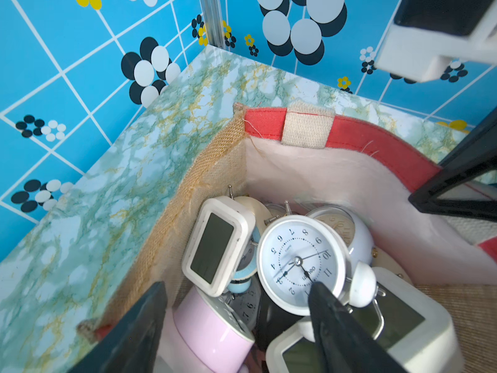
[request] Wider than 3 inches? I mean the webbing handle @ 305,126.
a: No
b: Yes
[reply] a
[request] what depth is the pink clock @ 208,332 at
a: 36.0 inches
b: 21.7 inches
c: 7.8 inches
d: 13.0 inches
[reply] c
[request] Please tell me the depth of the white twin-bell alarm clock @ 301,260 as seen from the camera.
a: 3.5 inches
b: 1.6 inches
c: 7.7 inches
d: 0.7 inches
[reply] c
